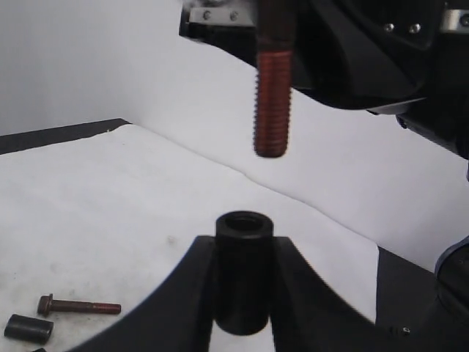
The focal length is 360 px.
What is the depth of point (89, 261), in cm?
42.4
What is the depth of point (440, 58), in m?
0.131
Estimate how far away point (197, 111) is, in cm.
75.8
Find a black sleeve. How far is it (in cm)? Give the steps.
Location: (243, 268)
Endpoints: (245, 210), (245, 335)
Size in pixels = 335 − 210 = 125 px
Real size ≈ 3.7 cm
Depth = focal length × real size ÷ size in pixels = 360 × 3.7 ÷ 125 = 10.7 cm
